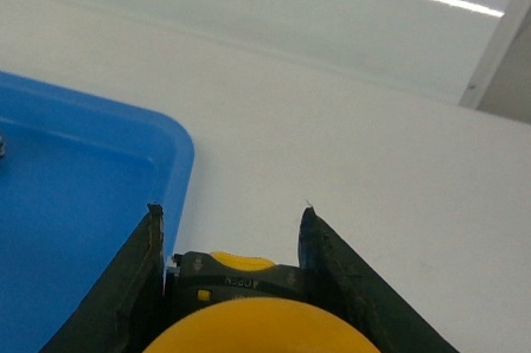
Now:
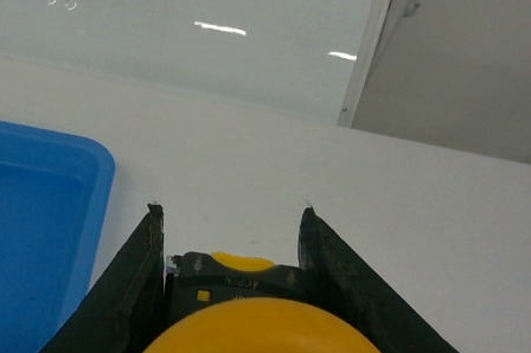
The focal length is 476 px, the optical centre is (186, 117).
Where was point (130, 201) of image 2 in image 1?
[211, 191]
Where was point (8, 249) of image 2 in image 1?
[68, 245]
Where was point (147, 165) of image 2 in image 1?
[230, 145]
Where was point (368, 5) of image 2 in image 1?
out of view
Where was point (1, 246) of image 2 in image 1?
[60, 242]
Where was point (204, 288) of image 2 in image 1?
on the gripper
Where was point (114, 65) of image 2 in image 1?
[195, 16]
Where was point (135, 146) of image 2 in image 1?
[217, 120]
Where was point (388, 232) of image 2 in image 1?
[525, 251]
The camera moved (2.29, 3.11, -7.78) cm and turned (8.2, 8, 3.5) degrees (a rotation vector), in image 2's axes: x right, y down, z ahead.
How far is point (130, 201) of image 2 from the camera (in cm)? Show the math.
In image 1: (211, 191)
Lens distortion: small
With the camera's turn undone = (211, 191) rotated by (-8.2, -8, -3.5) degrees = (151, 263)
Parallax in y = 263 - 201 = 62 px
Pixels from centre = 263 - 117 = 146 px
Depth = (focal length * move down - pixels from centre * move ahead) / parallax = (476 * 3.11 - 146 * (-7.78)) / 62 = (1480.36 - (-1135.88)) / 62 = 2616.24 / 62 = 42.2 cm
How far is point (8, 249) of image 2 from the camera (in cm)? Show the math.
In image 1: (68, 245)
Lens distortion: small
With the camera's turn undone = (68, 245) rotated by (-8.2, -8, -3.5) degrees = (-3, 340)
Parallax in y = 340 - 249 = 91 px
Pixels from centre = 340 - 117 = 223 px
Depth = (focal length * move down - pixels from centre * move ahead) / parallax = (476 * 3.11 - 223 * (-7.78)) / 91 = (1480.36 - (-1734.94)) / 91 = 3215.3 / 91 = 35.3 cm
